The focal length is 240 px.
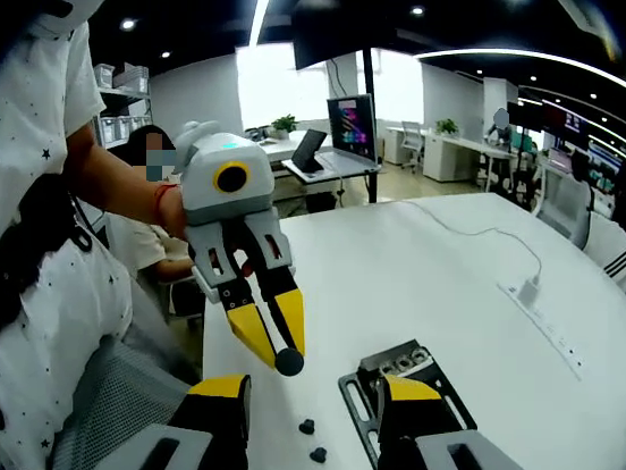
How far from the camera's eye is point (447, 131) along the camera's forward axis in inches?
122.63

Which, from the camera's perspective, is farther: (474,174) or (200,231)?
(474,174)

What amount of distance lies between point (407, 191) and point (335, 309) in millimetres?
2887

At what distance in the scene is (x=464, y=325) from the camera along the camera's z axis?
322 millimetres

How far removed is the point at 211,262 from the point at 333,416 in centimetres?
22.5

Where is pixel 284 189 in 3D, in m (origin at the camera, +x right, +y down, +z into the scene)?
(-0.404, -0.655, 3.358)

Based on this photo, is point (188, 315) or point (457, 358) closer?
point (457, 358)

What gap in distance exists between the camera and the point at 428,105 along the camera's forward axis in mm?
3954

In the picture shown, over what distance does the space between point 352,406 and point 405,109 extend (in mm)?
4988

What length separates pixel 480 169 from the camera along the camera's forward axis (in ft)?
10.284

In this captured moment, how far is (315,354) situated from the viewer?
12.12 inches

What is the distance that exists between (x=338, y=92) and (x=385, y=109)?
3.061 ft

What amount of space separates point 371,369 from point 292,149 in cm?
209.9

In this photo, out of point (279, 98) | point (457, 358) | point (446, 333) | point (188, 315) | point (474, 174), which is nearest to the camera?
point (457, 358)

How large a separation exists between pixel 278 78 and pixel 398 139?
235.2 centimetres

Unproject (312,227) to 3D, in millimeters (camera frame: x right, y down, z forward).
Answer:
(-1, -20, 640)

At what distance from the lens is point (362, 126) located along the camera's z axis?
754mm

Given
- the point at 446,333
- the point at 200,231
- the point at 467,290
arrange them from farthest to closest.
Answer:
the point at 467,290, the point at 446,333, the point at 200,231

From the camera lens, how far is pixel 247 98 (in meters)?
3.675

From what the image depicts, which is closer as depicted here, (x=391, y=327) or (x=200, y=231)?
(x=200, y=231)

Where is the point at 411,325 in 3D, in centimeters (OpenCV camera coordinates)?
(15.7, 13.8, 33.9)

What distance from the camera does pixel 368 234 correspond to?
1.942 ft

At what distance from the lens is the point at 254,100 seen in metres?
3.718
